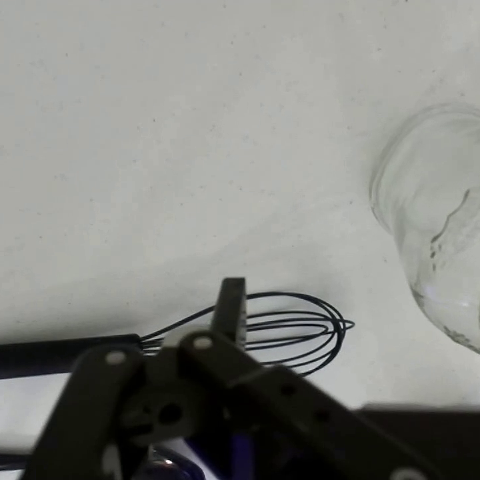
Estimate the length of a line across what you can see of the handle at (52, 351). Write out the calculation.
Physical span ≈ 2.2 cm
Edge pixels: (52, 340), (54, 373)
Span in the image = √((54 − 52)² + (373 − 340)²) = 33 px
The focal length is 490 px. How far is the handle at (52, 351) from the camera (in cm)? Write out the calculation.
Depth = focal length × physical span ÷ span in the image = 490 × 2.2 ÷ 33 = 32.7 cm
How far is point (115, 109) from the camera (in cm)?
28.6
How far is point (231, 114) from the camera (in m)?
0.29
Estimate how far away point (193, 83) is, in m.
0.28
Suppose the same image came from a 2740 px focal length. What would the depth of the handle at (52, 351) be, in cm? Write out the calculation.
Depth = focal length × physical span ÷ span in the image = 2740 × 2.2 ÷ 33 = 182.7 cm
